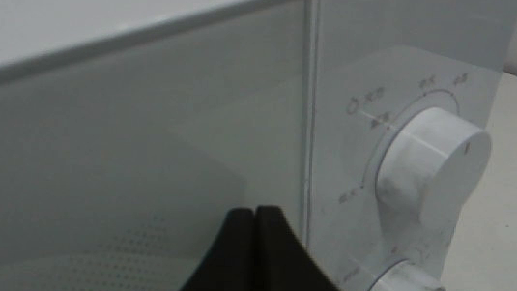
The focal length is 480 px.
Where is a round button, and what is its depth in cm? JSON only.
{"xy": [434, 162], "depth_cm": 13.3}
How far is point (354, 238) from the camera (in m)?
0.16
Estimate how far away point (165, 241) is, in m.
0.11
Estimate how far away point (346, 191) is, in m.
0.14
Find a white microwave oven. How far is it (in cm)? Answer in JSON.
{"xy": [146, 85], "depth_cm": 8.8}
